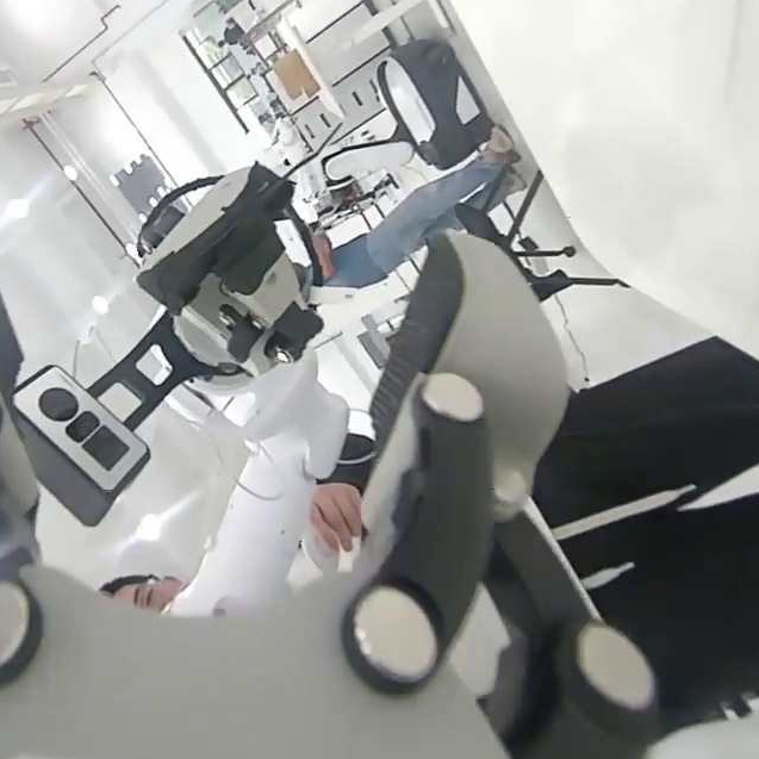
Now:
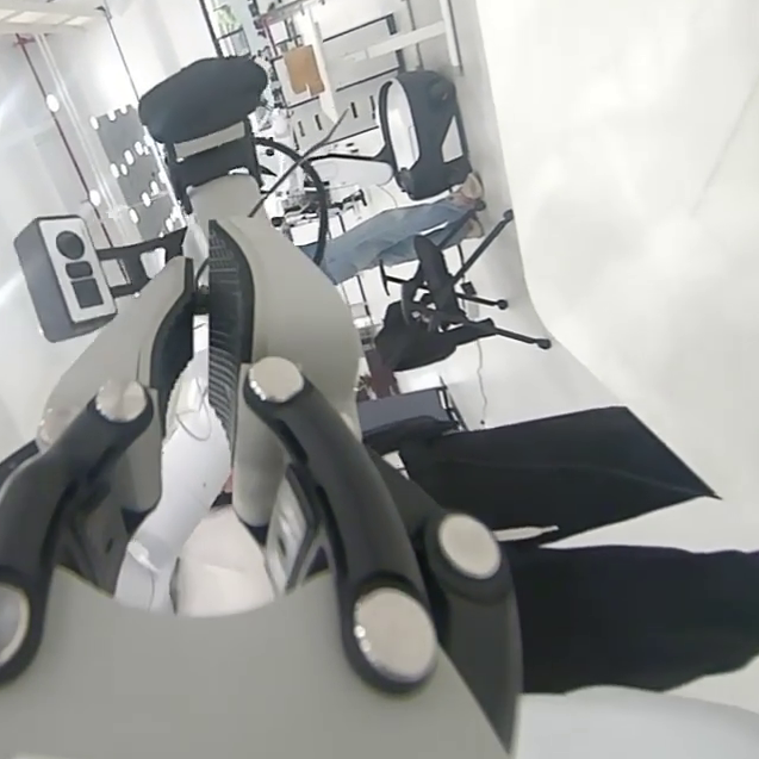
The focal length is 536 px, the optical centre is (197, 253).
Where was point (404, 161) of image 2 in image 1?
[422, 134]
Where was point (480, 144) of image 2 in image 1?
[492, 98]
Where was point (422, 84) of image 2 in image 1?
[417, 54]
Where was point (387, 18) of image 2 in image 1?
[365, 1]
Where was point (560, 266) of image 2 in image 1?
[602, 201]
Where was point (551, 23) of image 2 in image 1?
out of view
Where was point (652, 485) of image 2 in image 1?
out of view
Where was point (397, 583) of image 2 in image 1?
on the gripper
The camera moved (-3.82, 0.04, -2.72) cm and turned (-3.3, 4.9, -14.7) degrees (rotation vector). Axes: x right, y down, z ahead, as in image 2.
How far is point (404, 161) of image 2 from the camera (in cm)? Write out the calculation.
Match in image 1: (422, 134)
Lens distortion: small
With the camera's turn undone = (422, 134) rotated by (3.3, -4.9, 14.7) degrees = (398, 160)
Shift in x = 398 - 404 = -6 px, too small to triangulate
Depth by eye ~ 295.7 cm
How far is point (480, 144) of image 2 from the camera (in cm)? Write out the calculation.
Match in image 1: (492, 98)
Lens distortion: small
With the camera's turn undone = (492, 98) rotated by (3.3, -4.9, 14.7) degrees = (471, 144)
Shift in x = 471 - 480 = -9 px, too small to triangulate
Depth by eye ~ 267.2 cm
